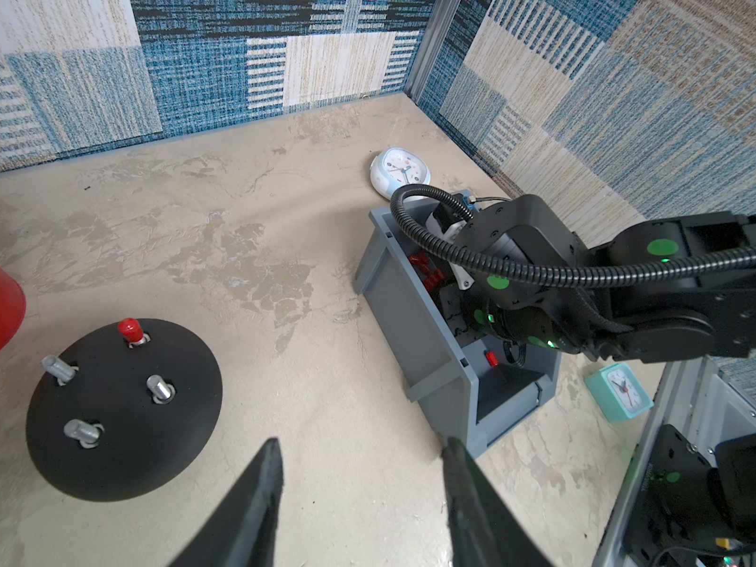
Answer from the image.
> How far across, left or right, is the grey bin seen at (451, 394) from the jaws? (Unit: inches)
3.2 right
> What is the depth gap between the gripper fingertips and the grey bin seen at (451, 394), along the approach direction only? (Unit: inches) Number only.
6.3
